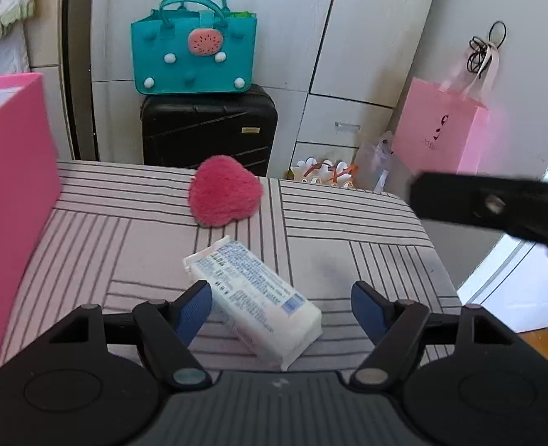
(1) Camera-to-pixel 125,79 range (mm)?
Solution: approximately 790mm
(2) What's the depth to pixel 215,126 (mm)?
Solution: approximately 729mm
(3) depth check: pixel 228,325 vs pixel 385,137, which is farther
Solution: pixel 385,137
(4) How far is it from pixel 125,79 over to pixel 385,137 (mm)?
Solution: approximately 889mm
